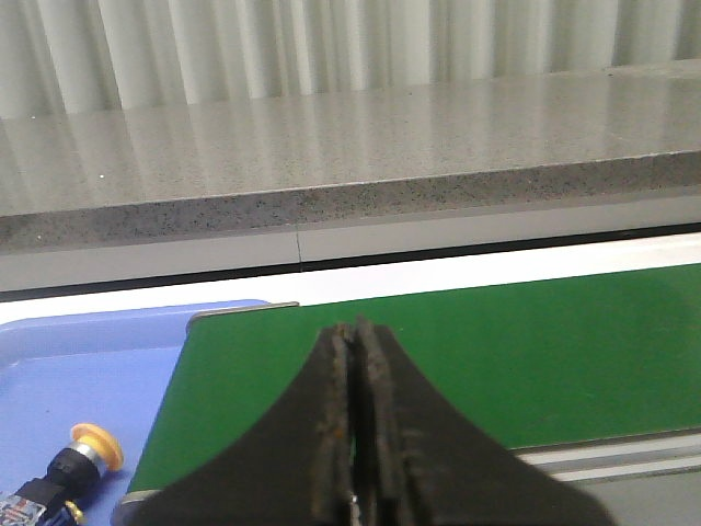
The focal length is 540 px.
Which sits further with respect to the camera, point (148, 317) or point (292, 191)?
point (292, 191)

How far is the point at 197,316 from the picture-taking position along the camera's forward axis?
37.0 cm

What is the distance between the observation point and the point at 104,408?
38.9cm

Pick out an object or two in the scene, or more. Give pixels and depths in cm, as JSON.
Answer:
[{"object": "blue tray", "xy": [77, 374], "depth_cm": 42.5}, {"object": "button", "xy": [60, 477], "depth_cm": 30.4}]

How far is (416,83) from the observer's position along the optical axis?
0.977 metres

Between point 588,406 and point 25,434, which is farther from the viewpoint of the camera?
point 25,434

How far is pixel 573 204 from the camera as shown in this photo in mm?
553

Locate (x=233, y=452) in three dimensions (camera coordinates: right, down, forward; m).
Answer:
(-0.014, 0.025, 0.066)

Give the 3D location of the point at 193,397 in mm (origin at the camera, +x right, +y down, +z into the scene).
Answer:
(-86, 85, 296)

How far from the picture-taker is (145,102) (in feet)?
3.192

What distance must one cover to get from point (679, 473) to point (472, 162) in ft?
1.151

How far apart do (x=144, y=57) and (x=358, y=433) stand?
996 millimetres

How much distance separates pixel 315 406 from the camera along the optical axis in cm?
7.8

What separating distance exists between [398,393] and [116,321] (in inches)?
16.36

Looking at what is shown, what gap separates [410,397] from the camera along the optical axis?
3.19 inches

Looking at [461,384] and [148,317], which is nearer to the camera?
[461,384]

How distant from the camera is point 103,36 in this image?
0.948 m

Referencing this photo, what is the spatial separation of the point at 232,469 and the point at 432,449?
0.93 inches
